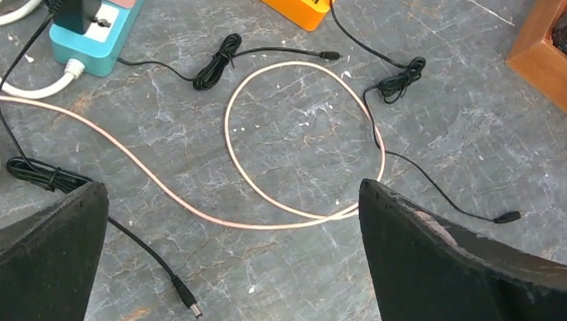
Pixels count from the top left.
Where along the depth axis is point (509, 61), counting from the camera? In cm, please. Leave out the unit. 50.1
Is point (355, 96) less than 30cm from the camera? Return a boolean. false
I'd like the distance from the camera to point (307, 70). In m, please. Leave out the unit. 0.414
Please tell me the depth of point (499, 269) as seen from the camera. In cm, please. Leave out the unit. 8.0
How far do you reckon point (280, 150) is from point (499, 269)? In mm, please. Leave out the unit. 306
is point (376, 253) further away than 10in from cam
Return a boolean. false
